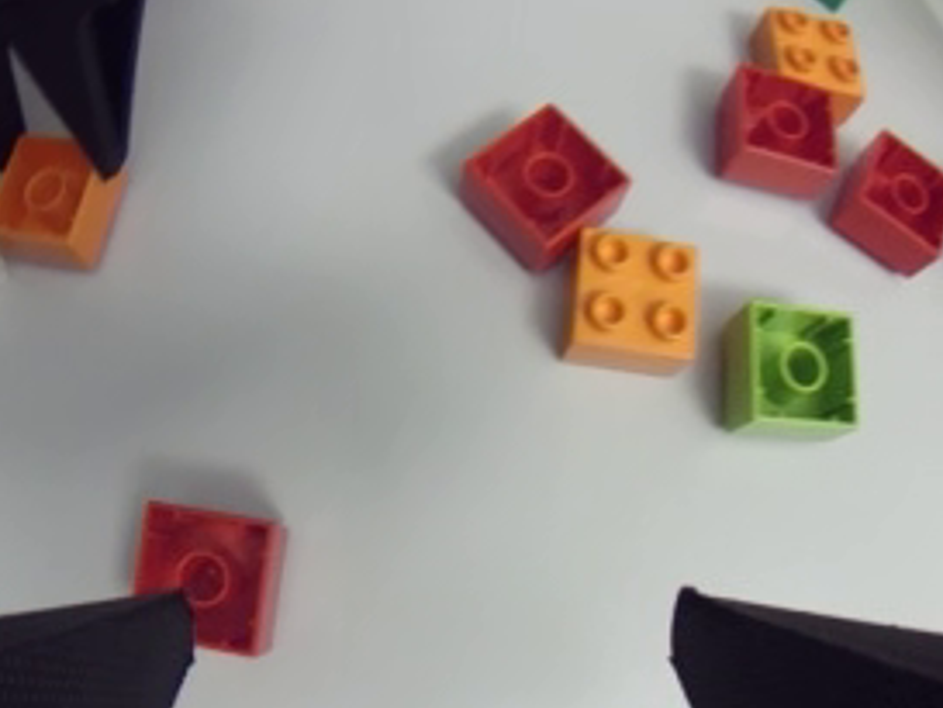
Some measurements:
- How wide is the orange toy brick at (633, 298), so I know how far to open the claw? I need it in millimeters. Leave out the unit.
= 30
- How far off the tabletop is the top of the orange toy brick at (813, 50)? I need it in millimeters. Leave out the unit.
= 22
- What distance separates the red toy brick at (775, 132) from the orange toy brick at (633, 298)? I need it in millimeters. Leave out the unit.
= 72
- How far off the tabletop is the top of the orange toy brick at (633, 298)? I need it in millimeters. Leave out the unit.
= 22
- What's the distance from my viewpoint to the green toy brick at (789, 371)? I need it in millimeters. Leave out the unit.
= 197
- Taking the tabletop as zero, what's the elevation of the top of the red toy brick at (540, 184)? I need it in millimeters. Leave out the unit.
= 24
